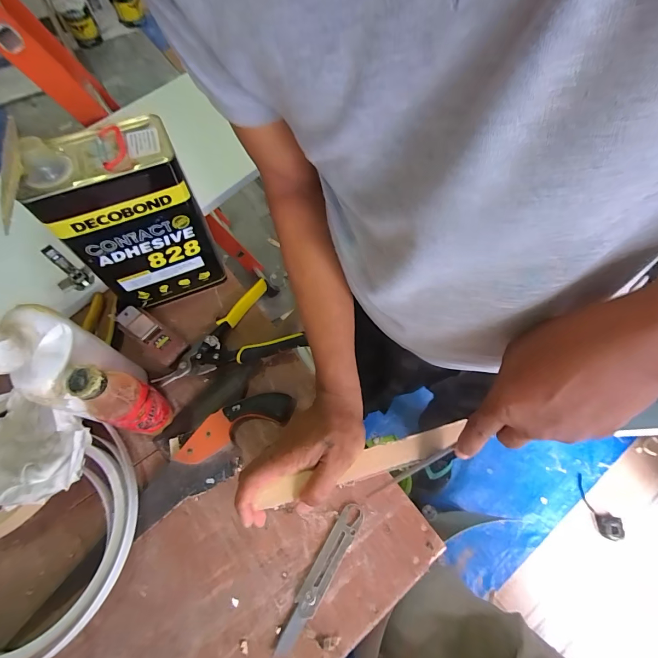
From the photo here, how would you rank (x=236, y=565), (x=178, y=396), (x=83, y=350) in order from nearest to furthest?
(x=83, y=350) < (x=236, y=565) < (x=178, y=396)

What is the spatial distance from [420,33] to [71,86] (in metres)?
0.811

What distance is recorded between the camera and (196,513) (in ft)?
1.468

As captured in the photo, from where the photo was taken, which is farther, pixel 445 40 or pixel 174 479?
pixel 174 479

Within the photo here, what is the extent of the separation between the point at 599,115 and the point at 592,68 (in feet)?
0.057

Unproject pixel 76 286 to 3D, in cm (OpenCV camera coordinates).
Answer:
(-41.0, -7.0, 56.2)

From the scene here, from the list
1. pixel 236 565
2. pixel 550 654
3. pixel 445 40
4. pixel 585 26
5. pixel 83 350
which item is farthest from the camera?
pixel 550 654

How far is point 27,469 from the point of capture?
1.288 ft

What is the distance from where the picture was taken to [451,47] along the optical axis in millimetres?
145

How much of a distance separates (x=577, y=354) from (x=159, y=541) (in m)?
0.494

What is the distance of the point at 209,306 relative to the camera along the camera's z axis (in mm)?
577

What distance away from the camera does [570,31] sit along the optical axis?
11.9 cm

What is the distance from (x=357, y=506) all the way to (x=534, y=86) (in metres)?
0.460

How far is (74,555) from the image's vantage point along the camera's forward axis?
422mm

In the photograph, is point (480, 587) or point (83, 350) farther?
point (480, 587)

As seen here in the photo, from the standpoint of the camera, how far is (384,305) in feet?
0.986

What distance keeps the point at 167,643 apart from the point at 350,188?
1.692 ft

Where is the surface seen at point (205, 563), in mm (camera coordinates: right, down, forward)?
(-152, 288, 425)

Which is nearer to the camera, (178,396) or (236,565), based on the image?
(236,565)

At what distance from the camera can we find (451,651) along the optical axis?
650 millimetres

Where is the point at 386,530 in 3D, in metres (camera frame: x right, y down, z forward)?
(0.073, 0.258, 0.442)

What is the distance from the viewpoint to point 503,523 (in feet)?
3.682

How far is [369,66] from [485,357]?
25.3 centimetres
